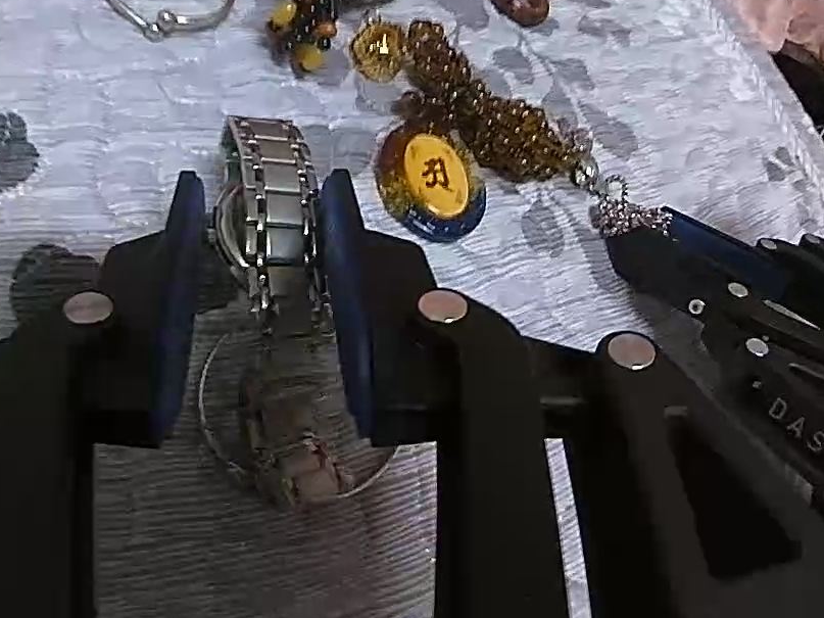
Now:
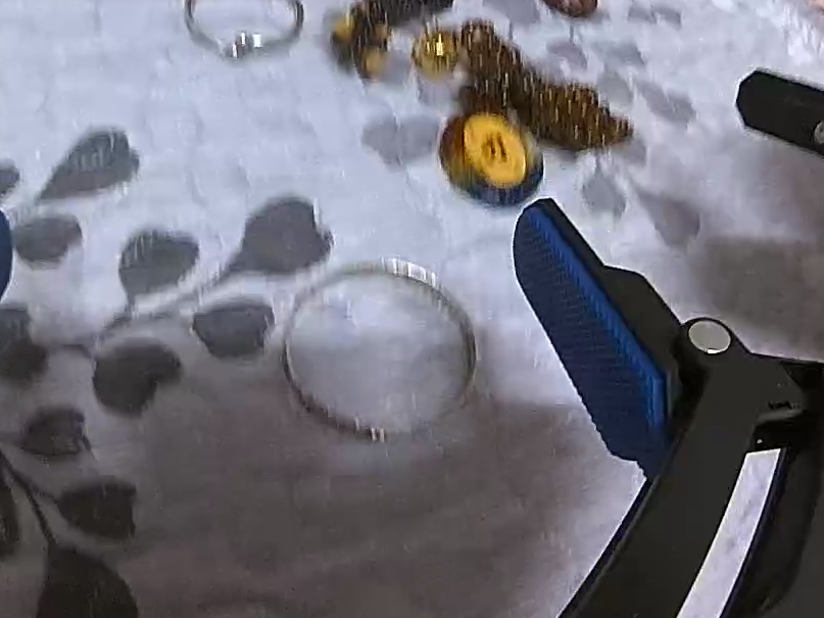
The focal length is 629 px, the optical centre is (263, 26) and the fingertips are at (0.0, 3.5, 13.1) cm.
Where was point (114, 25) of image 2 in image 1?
out of view
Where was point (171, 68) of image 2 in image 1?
[80, 41]
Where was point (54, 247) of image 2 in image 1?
out of view
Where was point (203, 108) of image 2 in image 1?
[114, 94]
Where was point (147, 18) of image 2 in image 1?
out of view
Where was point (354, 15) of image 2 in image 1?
[296, 2]
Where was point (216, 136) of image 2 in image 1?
[128, 130]
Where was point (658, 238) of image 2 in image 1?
[593, 285]
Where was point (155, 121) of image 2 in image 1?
[58, 105]
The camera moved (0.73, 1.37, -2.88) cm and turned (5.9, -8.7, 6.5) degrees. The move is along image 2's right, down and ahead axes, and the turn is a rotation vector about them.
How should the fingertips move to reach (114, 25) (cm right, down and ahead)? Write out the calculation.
Match in image 1: out of view, so can't triangulate
Depth ≈ 22.8 cm
Right of the camera = (x − centre x) × depth / focal length = (114 − 263) × 22.8 / 629 = -5.4 cm
Down from the camera = (y − centre y) × depth / focal length = (25 − 26) × 22.8 / 629 = 0.0 cm
From the fingertips = (right, down, depth) − fingertips = (-5.4, 0.0, 22.8) − (0.0, 3.5, 13.1) = (-5.4, -3.5, 9.7) cm
Would the fingertips close on that exact spot? no
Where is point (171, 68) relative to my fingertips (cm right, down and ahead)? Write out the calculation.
Match in image 1: (80, 41)
Lens distortion: small
Corrected for the turn = (80, 41) rotated by (-5.9, 8.7, -6.5) degrees = (185, 120)
Disparity in y = 120 − 68 = 52 px
Pixels from centre = 120 − 26 = 94 px
Depth = (focal length × move down − pixels from centre × move ahead) / disparity = (629 × 1.37 − 94 × (-2.88)) / 52 = (861.73 − (-270.72)) / 52 = 1132.45 / 52 = 21.8 cm
Right of the camera = (x − centre x) × depth / focal length = (171 − 263) × 21.8 / 629 = -3.2 cm
Down from the camera = (y − centre y) × depth / focal length = (68 − 26) × 21.8 / 629 = 1.5 cm
From the fingertips = (right, down, depth) − fingertips = (-3.2, 1.5, 21.8) − (0.0, 3.5, 13.1) = (-3.2, -2.0, 8.7) cm
Would the fingertips close on that exact spot? no
